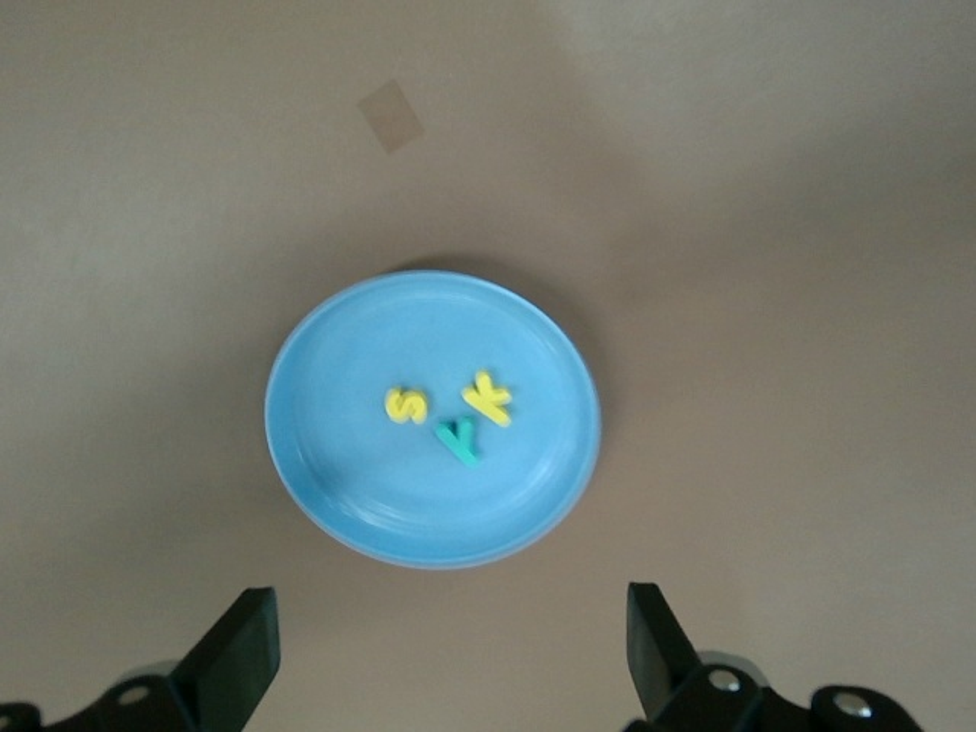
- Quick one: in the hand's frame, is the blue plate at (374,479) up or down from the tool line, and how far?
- Down: 26 mm.
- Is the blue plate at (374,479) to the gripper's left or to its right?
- Left.
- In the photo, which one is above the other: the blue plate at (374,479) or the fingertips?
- The blue plate at (374,479).
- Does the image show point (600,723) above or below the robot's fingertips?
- Below.
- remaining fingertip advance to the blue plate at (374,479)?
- 218 mm.
